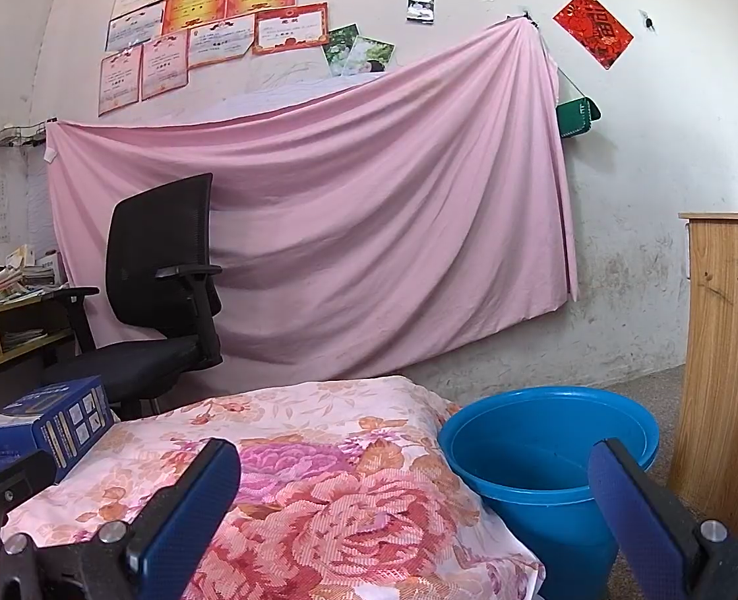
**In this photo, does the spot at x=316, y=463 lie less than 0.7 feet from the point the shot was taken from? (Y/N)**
N

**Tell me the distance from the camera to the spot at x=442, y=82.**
Somewhere near 4.1 feet.

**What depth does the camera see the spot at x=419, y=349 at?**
The depth is 4.4 feet.

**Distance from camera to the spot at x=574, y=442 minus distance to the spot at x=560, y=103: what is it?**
Approximately -2.5 feet.

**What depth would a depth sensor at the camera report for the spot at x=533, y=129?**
Depth: 4.1 feet.

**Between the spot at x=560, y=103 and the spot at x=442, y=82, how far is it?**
~1.5 feet

